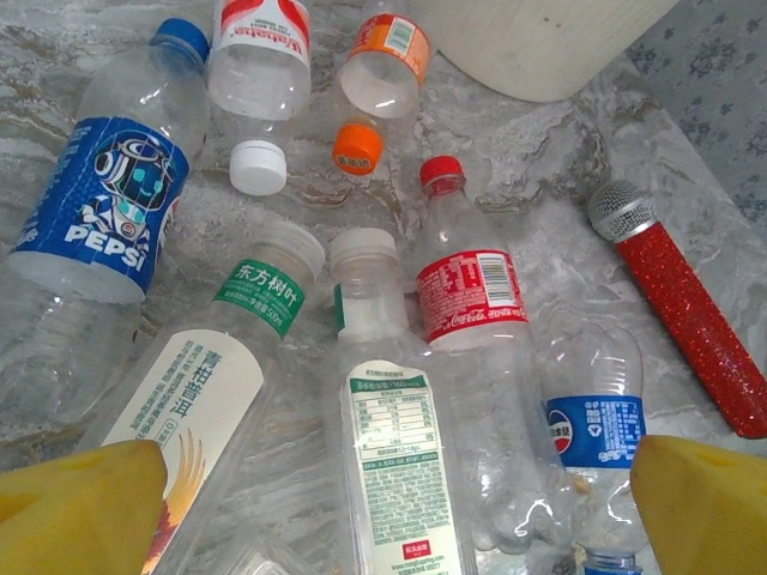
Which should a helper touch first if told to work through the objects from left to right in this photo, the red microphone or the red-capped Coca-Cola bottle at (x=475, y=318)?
the red-capped Coca-Cola bottle

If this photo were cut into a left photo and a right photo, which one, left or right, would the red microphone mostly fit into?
right

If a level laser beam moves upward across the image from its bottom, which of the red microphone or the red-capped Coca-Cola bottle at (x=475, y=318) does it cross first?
the red-capped Coca-Cola bottle

